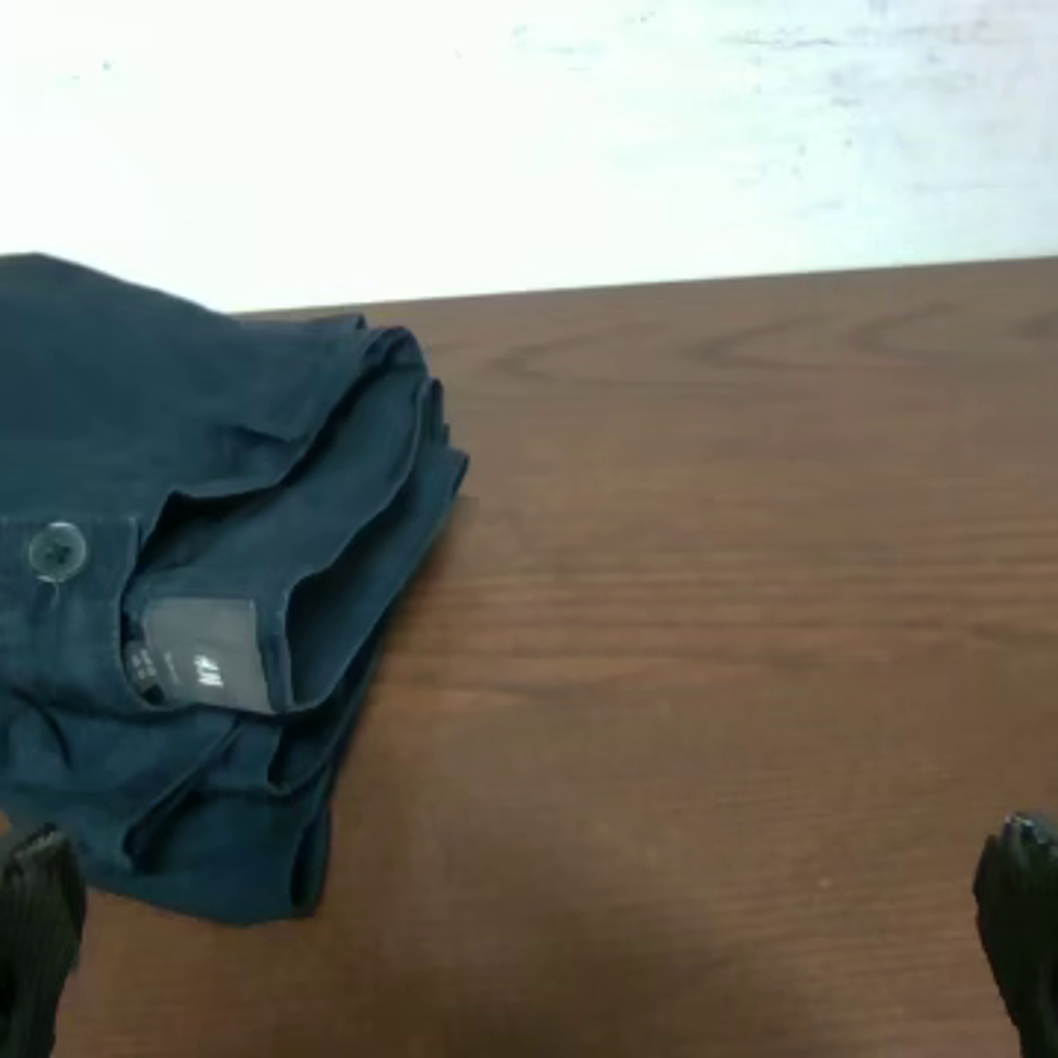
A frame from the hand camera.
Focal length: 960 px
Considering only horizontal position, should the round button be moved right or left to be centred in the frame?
right

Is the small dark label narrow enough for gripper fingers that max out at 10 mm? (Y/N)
N

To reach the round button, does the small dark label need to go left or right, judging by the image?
left

